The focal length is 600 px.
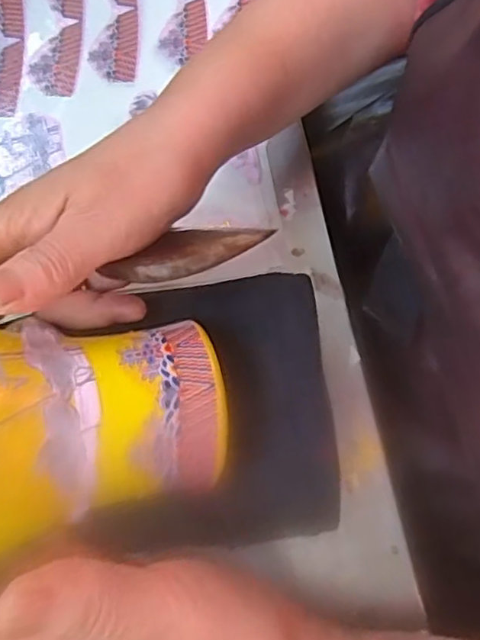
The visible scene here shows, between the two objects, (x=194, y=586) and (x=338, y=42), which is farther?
(x=338, y=42)

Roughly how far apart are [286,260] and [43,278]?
0.180 metres

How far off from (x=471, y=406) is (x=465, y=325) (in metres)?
0.038

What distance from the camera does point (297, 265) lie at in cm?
37.5

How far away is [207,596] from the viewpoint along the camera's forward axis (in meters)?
0.235

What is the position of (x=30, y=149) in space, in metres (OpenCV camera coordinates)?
(-0.138, -0.114, 0.389)

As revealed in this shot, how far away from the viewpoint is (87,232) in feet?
0.776

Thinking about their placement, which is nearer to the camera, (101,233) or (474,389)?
(101,233)

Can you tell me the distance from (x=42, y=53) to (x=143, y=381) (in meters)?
0.288

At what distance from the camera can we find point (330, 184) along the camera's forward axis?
43.2cm

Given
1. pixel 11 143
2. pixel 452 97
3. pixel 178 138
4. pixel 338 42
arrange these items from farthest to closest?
pixel 11 143, pixel 338 42, pixel 178 138, pixel 452 97

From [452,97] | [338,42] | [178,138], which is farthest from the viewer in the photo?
[338,42]

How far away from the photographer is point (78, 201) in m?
0.235

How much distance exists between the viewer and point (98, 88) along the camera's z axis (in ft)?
1.311

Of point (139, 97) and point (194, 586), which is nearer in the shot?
point (194, 586)

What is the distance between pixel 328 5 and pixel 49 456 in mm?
240

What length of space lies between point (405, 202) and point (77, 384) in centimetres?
15.9

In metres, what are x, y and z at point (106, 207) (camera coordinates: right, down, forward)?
(-0.053, -0.046, 0.237)

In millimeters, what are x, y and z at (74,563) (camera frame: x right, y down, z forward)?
(-51, 72, 211)

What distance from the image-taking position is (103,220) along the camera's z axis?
0.781ft

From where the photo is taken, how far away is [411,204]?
26.5 cm

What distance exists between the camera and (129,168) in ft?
0.789

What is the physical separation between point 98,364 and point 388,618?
206mm
